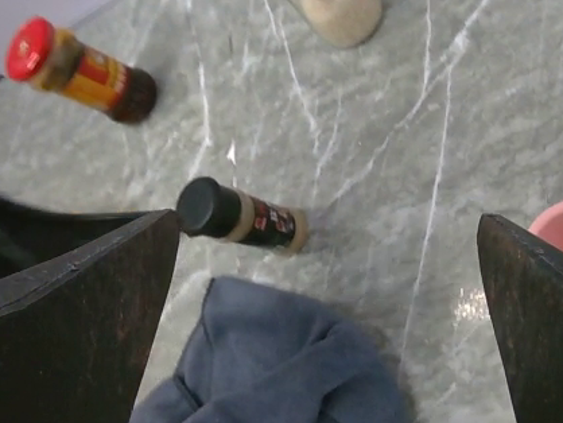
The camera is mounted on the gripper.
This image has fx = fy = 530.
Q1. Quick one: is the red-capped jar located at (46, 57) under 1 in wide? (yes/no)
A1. no

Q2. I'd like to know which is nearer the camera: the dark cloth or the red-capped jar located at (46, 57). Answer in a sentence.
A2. Weighing the dark cloth against the red-capped jar located at (46, 57) for camera distance, the nearer is the dark cloth.

